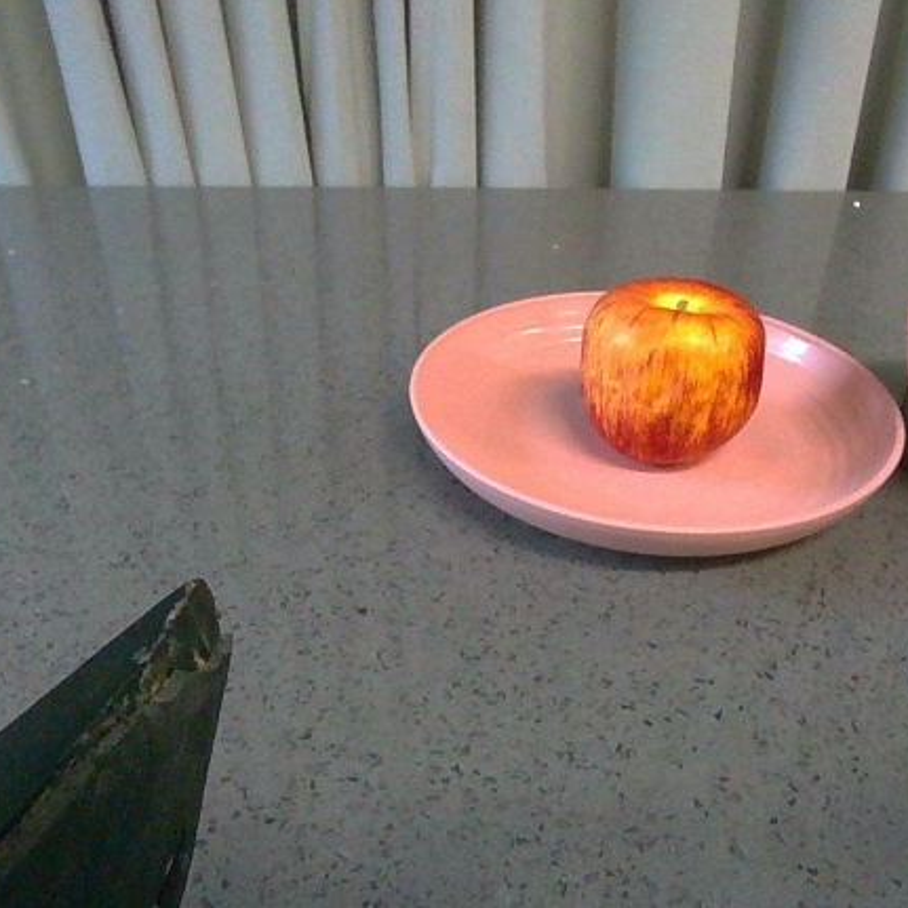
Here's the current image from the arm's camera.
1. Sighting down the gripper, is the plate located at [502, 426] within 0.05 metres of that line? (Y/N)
N
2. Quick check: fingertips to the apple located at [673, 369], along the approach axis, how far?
18.3 centimetres
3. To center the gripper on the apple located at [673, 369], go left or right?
Right
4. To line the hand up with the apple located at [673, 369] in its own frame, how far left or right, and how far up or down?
Right by 5.8 centimetres, down by 6.3 centimetres
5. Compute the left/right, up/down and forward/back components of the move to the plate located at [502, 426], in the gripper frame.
Right by 0.1 centimetres, down by 11.2 centimetres, forward by 22.7 centimetres
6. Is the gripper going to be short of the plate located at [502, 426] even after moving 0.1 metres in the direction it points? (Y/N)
Y
